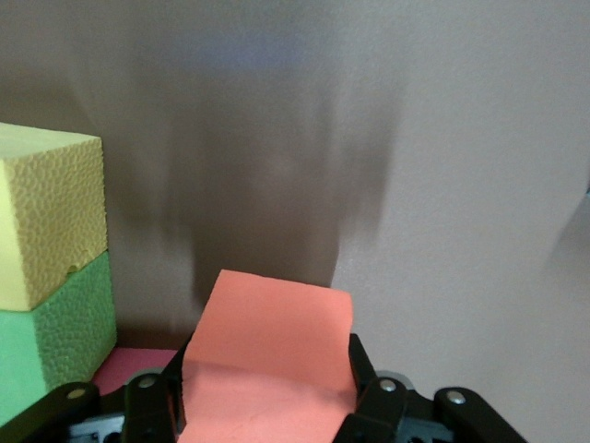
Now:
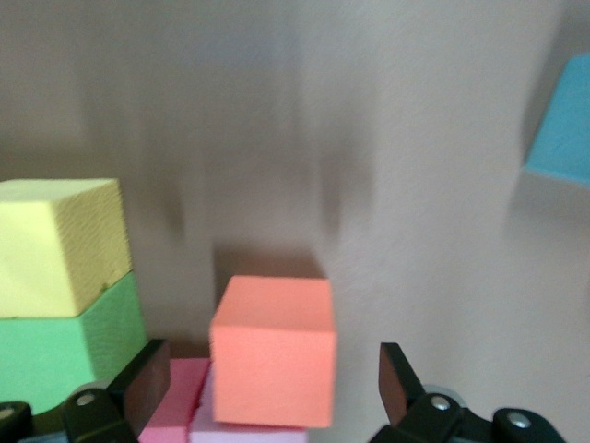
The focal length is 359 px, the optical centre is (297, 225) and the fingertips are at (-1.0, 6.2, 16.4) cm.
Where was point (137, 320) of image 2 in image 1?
[107, 309]
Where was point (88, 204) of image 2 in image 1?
[59, 166]
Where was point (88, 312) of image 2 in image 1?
[45, 305]
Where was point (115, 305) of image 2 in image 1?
[82, 294]
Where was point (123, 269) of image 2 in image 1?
[97, 248]
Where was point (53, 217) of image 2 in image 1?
[9, 180]
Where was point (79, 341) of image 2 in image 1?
[32, 341]
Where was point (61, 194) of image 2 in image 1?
[22, 150]
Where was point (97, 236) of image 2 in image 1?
[67, 208]
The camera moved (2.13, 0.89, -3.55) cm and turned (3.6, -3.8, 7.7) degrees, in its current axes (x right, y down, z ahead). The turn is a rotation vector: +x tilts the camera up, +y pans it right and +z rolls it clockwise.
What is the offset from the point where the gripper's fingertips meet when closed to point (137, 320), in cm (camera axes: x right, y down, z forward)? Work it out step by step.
Same point in image 1: (107, 309)
Lens distortion: small
Corrected for the turn = (107, 309) rotated by (-3.6, 3.8, -7.7) degrees = (147, 353)
Disparity in y = 353 - 320 = 33 px
Pixels from centre = 353 - 225 = 128 px
Depth = (focal length * move down - pixels from centre * move ahead) / disparity = (359 * 0.89 - 128 * (-3.55)) / 33 = (319.51 - (-454.4)) / 33 = 773.91 / 33 = 23.5 cm
Right of the camera ≈ -10.6 cm
Down from the camera ≈ 6.3 cm
Offset = (right, down, depth) - fingertips = (-10.6, 6.3, 23.5) - (-1.0, 6.2, 16.4) = (-9.6, 0.1, 7.1) cm
Between the fingers? no
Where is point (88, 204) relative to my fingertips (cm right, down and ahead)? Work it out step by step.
Same point in image 1: (59, 166)
Lens distortion: small
Corrected for the turn = (59, 166) rotated by (-3.6, 3.8, -7.7) degrees = (89, 220)
Disparity in y = 220 - 204 = 16 px
Pixels from centre = 220 - 225 = -5 px
Depth = (focal length * move down - pixels from centre * move ahead) / disparity = (359 * 0.89 - (-5) * (-3.55)) / 16 = (319.51 - 17.75) / 16 = 301.76 / 16 = 18.9 cm
Right of the camera ≈ -11.2 cm
Down from the camera ≈ -1.1 cm
Offset = (right, down, depth) - fingertips = (-11.2, -1.1, 18.9) - (-1.0, 6.2, 16.4) = (-10.2, -7.3, 2.5) cm
Between the fingers? no
